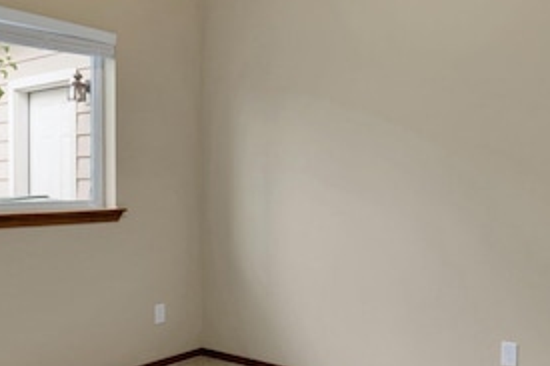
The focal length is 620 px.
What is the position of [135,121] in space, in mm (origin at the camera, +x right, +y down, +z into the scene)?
(-840, -382, 3895)

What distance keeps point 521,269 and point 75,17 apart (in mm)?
2716

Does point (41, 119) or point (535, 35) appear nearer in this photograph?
point (535, 35)

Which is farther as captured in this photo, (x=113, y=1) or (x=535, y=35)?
(x=113, y=1)

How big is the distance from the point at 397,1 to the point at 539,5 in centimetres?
77

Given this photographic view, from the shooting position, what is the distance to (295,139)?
148 inches

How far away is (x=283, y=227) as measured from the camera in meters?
3.83

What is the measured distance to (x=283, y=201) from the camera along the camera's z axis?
3.83 metres

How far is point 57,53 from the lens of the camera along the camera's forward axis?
3.62 metres

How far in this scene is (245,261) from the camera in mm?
4057

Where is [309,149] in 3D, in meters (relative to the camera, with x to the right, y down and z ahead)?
(0.21, -0.20, 3.69)

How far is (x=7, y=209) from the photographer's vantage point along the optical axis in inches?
133

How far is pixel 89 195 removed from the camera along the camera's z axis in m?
3.85

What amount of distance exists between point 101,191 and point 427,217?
1.95 meters

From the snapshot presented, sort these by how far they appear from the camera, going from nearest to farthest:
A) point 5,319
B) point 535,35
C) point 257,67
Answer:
point 535,35, point 5,319, point 257,67

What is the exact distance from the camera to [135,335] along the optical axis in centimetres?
390

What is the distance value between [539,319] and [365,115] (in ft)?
4.54

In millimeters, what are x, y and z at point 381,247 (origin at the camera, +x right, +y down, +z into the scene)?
(586, 347, 3368)

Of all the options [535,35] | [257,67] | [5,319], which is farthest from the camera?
[257,67]

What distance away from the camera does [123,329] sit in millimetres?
3836

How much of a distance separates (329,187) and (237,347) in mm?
1282

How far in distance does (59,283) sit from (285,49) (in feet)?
6.08

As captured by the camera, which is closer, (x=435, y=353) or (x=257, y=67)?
(x=435, y=353)
